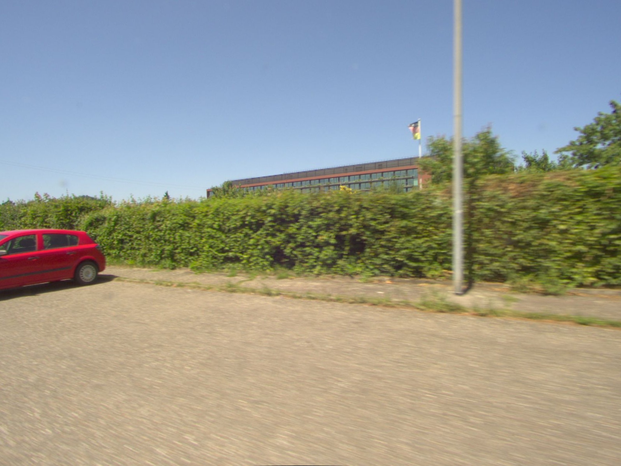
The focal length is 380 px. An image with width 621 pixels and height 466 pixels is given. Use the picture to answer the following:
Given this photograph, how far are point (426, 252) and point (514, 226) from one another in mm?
1724

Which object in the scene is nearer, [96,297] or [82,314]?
[82,314]

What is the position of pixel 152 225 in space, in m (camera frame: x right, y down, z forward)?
(-5.03, -0.22, 11.95)

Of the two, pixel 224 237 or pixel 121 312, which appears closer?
pixel 121 312

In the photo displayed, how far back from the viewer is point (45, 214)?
593 inches

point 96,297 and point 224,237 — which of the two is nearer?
point 96,297

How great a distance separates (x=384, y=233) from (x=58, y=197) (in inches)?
491

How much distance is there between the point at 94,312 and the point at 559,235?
26.9 ft

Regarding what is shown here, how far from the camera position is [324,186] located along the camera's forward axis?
9.43 m

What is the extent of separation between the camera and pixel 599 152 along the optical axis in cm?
1468

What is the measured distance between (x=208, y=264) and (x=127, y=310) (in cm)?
412

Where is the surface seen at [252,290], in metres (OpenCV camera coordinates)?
(-1.22, 1.16, 7.96)

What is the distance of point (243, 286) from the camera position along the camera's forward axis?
8412 millimetres

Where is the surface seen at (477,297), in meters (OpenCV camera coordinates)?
(2.86, 1.06, 6.59)

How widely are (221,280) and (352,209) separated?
3.41m

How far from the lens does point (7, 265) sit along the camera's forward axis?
8.13 meters

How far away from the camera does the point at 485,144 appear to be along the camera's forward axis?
928 centimetres

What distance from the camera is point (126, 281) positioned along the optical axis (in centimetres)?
993

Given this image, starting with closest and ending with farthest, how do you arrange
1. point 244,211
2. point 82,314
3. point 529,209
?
point 82,314
point 529,209
point 244,211

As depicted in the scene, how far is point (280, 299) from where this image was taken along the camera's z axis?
7.36 m

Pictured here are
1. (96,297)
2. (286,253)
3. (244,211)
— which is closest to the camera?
(96,297)

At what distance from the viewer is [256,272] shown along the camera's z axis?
978 cm

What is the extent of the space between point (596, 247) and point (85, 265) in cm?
1133
